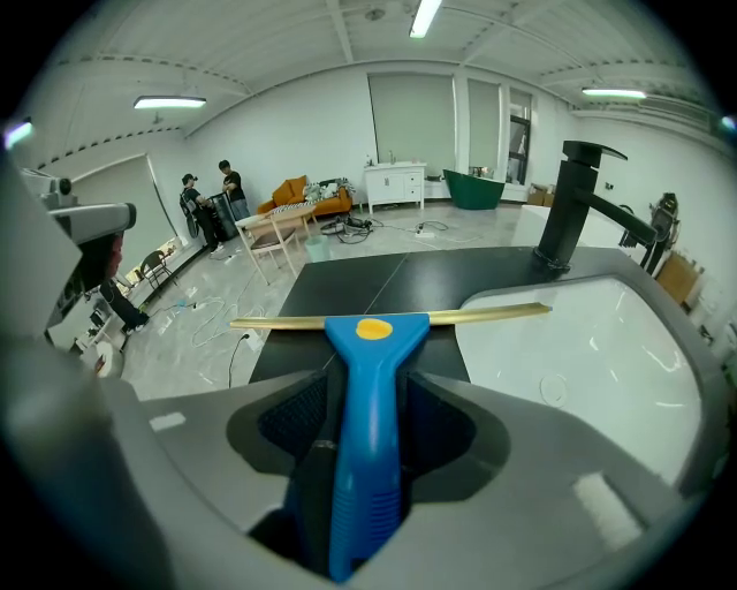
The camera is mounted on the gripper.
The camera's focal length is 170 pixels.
**The spot at pixel [397, 189] vs the spot at pixel [491, 237]: how much deeper into the scene is the first? Round it. Answer in a sentence.**
The depth gap between the spot at pixel [491, 237] and the farther spot at pixel [397, 189] is 3 feet.

**how far away is the spot at pixel [364, 254] from the camera in this shot
Round it. Answer in a sentence.**
In camera coordinates, the spot at pixel [364, 254] has a depth of 6 feet.

**Tell me which of the spot at pixel [273, 171] and the spot at pixel [346, 224] sits nearer to the lens. Answer in a sentence.**
The nearer to the camera, of the spot at pixel [273, 171] and the spot at pixel [346, 224], is the spot at pixel [346, 224].

**what depth is the spot at pixel [433, 130] at
Round it. Answer in a sentence.**
The distance from the camera to the spot at pixel [433, 130] is 8 feet.

**How far back from the lens is the spot at pixel [372, 127]? Round it. Answer in a sentence.**
The spot at pixel [372, 127] lies at roughly 8 feet from the camera.

